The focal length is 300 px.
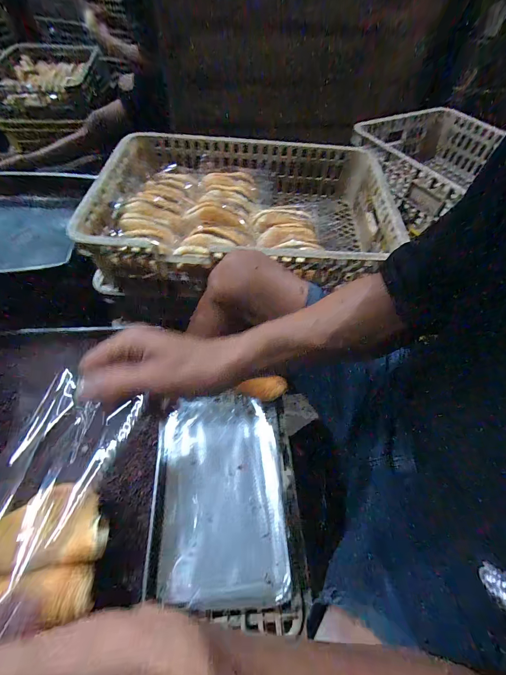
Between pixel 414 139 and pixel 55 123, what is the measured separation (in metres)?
1.463

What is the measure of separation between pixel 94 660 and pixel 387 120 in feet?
3.773

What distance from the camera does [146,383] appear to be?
22.1 cm

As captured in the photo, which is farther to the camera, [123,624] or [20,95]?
[20,95]

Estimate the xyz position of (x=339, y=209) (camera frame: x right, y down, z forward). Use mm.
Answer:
(229, -338, 783)

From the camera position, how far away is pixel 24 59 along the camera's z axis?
52.35 inches

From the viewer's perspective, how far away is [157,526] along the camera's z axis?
0.390 metres

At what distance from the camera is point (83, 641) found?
0.141 metres

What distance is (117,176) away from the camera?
666mm

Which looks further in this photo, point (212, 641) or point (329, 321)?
point (329, 321)

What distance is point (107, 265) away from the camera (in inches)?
22.15

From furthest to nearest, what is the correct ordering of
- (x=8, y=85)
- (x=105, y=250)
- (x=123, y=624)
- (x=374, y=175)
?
(x=8, y=85)
(x=374, y=175)
(x=105, y=250)
(x=123, y=624)

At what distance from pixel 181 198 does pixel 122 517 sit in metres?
0.648

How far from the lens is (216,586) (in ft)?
1.182

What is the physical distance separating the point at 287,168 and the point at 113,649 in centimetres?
86.0

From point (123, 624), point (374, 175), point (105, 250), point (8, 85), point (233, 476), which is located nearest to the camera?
point (123, 624)

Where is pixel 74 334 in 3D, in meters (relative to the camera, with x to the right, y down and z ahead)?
(-0.336, -0.005, 0.555)

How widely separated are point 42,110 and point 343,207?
5.177 ft

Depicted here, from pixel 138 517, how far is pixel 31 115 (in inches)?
73.34

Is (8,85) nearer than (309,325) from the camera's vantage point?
No

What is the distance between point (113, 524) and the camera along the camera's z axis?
37.6 centimetres

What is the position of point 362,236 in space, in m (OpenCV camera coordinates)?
(0.273, -0.251, 0.738)

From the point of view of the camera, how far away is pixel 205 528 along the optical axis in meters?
0.395
